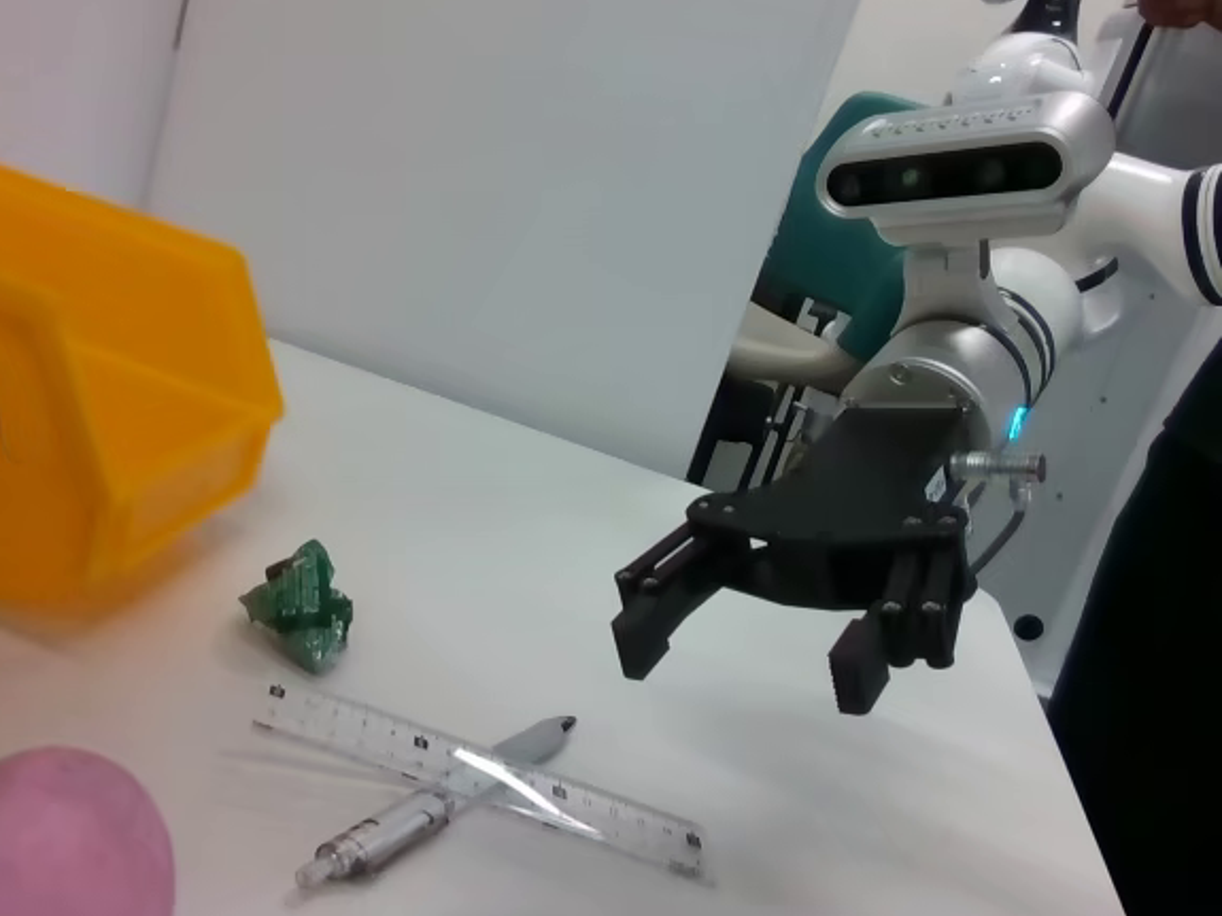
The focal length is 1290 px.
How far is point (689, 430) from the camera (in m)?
0.858
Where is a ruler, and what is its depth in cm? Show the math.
Position in the image: (379, 738)
Opposite edges: (259, 697), (702, 853)
Size in pixels = sqrt((702 - 259)^2 + (853 - 697)^2) = 470 px
True size: about 16.1 cm
Depth = focal length * true size / size in pixels = 1290 * 16.1 / 470 = 44.2 cm
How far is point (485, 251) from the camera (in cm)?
84.6
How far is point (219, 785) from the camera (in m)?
0.400
